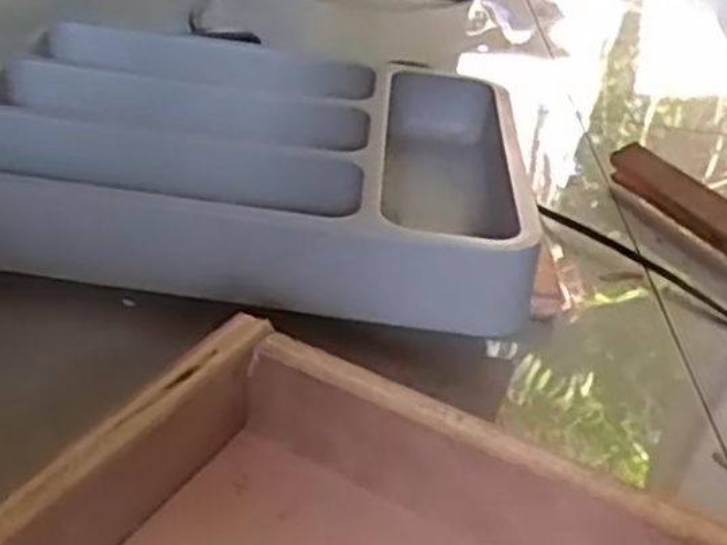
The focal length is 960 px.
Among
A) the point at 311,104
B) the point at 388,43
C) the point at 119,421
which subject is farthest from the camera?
the point at 388,43

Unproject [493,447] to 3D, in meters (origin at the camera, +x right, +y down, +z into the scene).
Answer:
(0.051, 0.069, 0.380)

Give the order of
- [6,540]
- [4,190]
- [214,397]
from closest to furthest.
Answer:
[6,540] → [214,397] → [4,190]

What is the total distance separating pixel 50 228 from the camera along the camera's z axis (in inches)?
19.97

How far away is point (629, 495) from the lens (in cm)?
36.4

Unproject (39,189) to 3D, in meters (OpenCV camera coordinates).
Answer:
(-0.171, -0.044, 0.500)

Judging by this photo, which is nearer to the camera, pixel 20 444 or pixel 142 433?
pixel 142 433

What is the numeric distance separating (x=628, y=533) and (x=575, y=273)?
29.8 cm

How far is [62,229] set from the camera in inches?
19.97

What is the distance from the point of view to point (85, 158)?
592 millimetres

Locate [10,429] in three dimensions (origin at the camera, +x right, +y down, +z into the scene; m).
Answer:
(-0.220, 0.098, 0.588)

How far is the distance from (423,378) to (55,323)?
21.3 centimetres

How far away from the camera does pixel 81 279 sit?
0.524m

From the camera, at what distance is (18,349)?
0.555 meters

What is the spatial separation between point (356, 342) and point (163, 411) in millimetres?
170

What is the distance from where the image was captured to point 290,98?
66.2 cm

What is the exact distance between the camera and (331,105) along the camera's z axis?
66.0cm

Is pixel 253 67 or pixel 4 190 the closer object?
pixel 4 190

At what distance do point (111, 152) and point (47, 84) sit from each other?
10.6 cm

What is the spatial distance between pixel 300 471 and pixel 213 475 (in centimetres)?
3.9

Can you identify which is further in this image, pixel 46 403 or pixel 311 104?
pixel 311 104

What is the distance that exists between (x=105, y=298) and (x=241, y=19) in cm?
69.1

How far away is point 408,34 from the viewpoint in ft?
4.095
